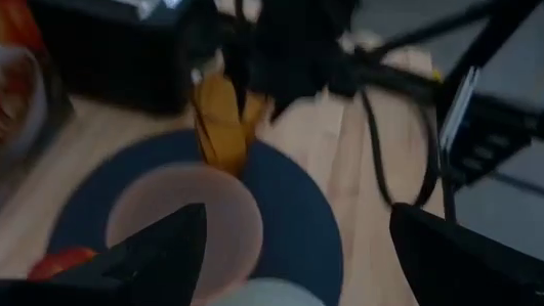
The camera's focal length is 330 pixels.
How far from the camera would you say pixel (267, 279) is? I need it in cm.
42.0 cm
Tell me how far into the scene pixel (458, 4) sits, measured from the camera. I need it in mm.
3008 mm
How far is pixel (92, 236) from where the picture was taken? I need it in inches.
16.4 in
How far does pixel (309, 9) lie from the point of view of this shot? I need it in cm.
23.2 cm
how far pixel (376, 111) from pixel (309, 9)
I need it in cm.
47.0 cm
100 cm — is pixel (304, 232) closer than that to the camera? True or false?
true
